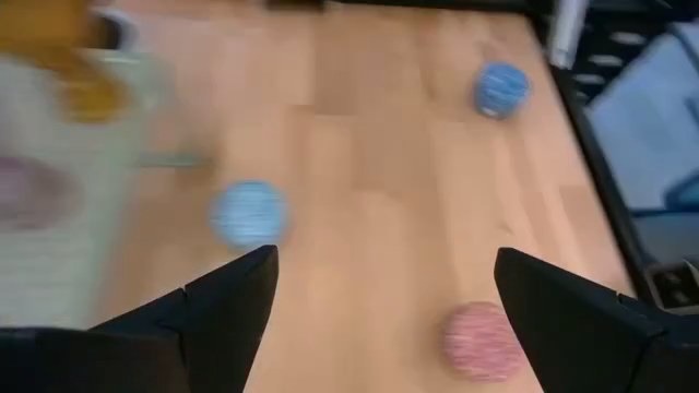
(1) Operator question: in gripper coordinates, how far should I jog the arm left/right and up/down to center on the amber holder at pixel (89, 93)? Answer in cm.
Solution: 17.0 centimeters left, 4.4 centimeters up
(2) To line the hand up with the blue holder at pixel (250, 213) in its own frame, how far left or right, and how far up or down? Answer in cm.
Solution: 9.9 centimeters left, 6.0 centimeters down
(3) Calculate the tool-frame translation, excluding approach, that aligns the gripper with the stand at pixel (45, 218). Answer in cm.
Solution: 29.6 centimeters left, 7.2 centimeters down
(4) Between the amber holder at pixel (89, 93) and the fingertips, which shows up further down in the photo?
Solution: the fingertips
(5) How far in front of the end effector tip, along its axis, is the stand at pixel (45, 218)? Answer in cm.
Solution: 20.1 centimeters
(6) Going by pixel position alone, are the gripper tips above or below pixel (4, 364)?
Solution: above
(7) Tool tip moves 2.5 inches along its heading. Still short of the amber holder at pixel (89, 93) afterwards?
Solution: yes
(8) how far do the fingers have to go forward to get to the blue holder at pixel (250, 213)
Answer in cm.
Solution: 18.8 centimeters
